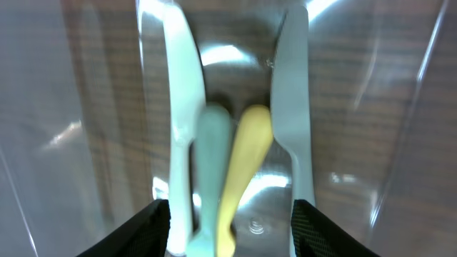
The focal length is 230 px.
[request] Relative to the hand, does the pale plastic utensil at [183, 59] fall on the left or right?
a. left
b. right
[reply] a
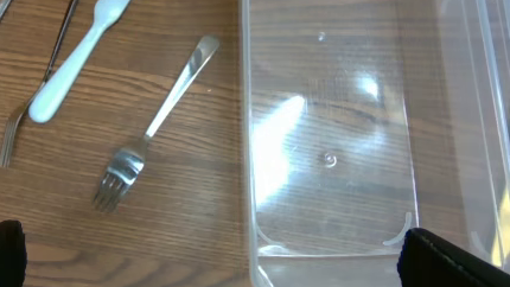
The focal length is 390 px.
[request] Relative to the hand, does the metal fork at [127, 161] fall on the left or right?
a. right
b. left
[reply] b
